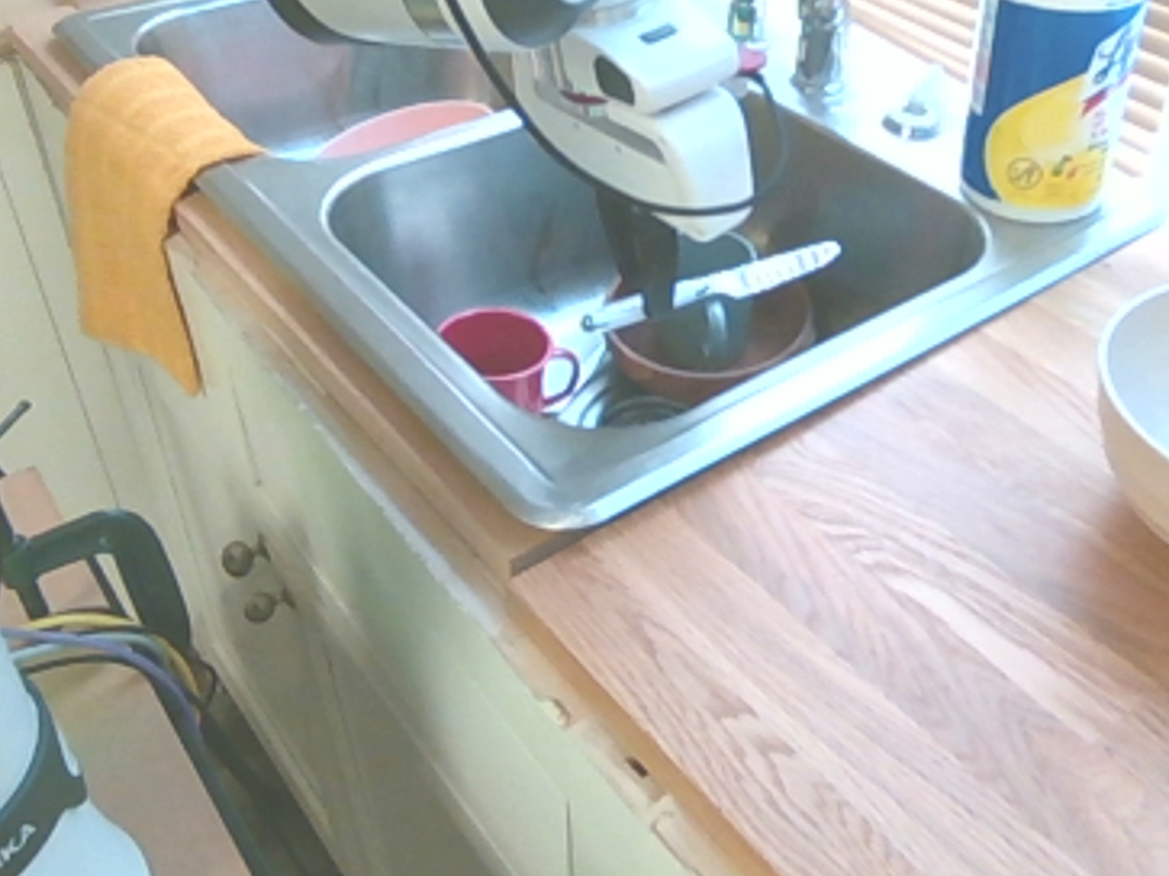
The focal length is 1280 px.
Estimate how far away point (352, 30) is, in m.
0.625
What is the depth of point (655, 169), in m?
0.697
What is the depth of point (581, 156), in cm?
77.0
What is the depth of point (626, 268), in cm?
80.7
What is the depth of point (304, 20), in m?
0.632
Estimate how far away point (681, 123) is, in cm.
65.9
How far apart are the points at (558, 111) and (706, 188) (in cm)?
14.2
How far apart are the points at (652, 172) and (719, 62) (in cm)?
7.5
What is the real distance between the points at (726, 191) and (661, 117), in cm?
5.4
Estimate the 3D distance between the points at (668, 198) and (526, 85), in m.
0.151
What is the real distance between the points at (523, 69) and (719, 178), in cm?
17.9
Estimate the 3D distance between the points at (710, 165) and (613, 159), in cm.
8.6
